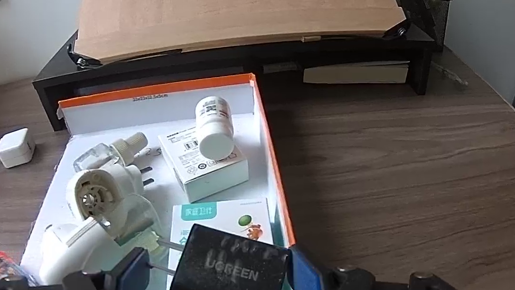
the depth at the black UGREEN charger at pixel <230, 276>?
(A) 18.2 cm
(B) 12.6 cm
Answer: (B)
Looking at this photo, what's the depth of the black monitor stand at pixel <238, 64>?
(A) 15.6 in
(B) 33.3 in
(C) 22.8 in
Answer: (A)
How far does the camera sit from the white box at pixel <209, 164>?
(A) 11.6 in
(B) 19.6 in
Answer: (A)
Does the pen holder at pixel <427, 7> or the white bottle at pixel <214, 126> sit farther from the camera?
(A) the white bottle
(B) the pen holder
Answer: (B)
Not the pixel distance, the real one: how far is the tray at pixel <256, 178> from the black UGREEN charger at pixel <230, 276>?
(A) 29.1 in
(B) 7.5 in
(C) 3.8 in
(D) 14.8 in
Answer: (B)
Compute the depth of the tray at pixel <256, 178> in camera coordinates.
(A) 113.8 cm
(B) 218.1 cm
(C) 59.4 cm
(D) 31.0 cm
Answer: (D)
